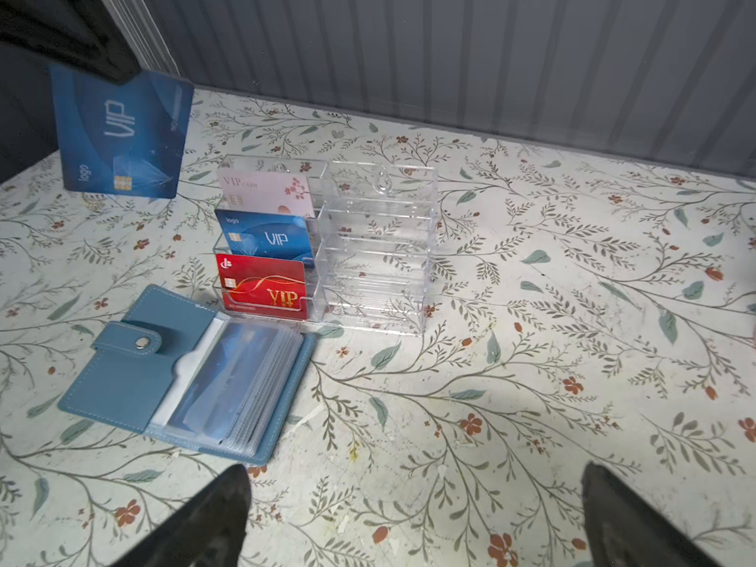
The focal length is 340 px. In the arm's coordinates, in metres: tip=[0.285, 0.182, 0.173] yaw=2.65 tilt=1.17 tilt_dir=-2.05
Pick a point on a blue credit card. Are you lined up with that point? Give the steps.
Blue credit card: pixel (121, 135)
Spot straight below the gripper: (423, 545)
Offset right in the picture ≈ -0.157 m
Offset up in the picture ≈ 0.155 m
Picture right, in the arm's axes = (cos(yaw), sin(yaw)) = (cos(2.65), sin(2.65)) = (-0.882, 0.472)
Picture up, in the arm's axes = (-sin(yaw), cos(yaw)) = (-0.472, -0.882)
Move = offset right × picture right + offset up × picture up = -0.157 × (-0.882, 0.472) + 0.155 × (-0.472, -0.882) = (0.065, -0.211) m
Target = tip + move = (0.285, 0.182) + (0.065, -0.211) = (0.350, -0.029) m
Distance to move = √(0.065² + (-0.211)²) = 0.221 m
Lined up (within 0.02 m)? 0.221 ≥ 0.02, so no
